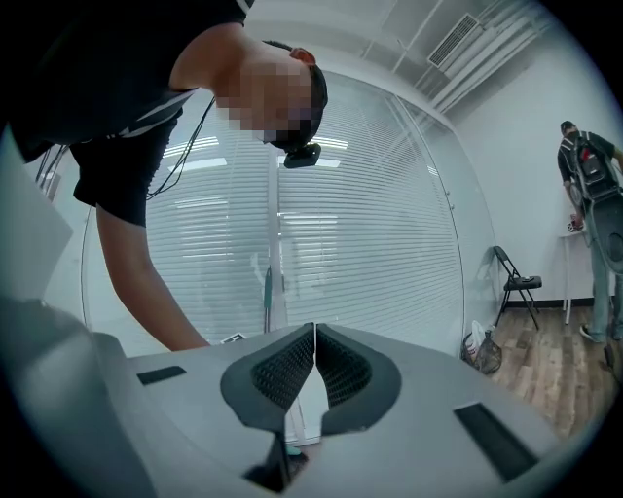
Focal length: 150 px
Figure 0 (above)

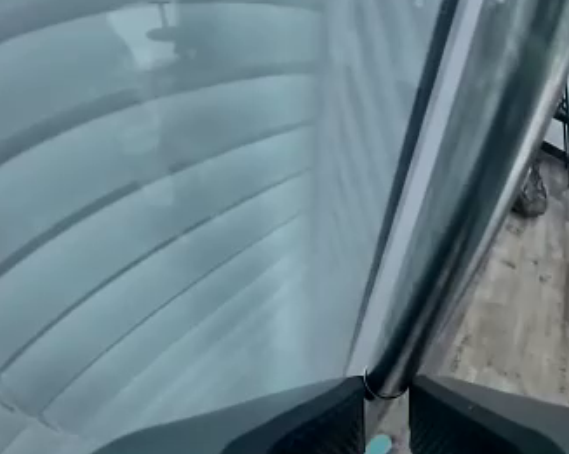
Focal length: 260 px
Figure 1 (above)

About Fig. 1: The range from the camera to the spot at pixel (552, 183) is 95.9 cm.
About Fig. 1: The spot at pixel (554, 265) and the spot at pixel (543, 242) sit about 11.7 cm from each other.
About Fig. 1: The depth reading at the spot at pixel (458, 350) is 43.0 cm.
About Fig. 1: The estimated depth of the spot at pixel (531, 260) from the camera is 58.0 cm.
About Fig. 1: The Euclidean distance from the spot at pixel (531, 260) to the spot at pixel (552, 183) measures 87.5 cm.
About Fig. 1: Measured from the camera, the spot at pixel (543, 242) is 63.0 cm away.
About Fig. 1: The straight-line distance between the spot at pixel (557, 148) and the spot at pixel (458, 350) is 196.1 cm.
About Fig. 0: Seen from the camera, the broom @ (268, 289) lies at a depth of 45.2 cm.
